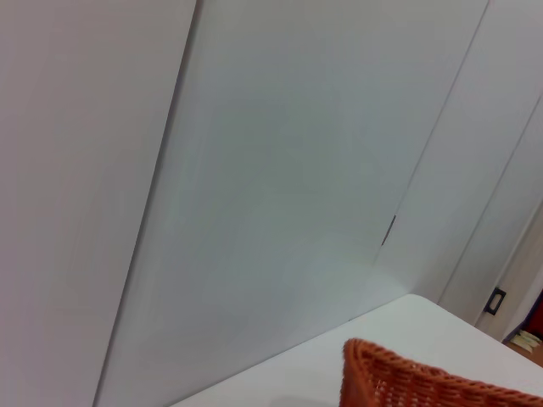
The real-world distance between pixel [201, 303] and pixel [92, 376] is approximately 10.1 centimeters.
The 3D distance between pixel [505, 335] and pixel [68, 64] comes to 286.1 centimeters.
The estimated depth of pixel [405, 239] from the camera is 74.0 centimeters.
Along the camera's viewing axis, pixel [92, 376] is 37.9 centimeters out.
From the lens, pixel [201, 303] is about 43.5 centimeters away.
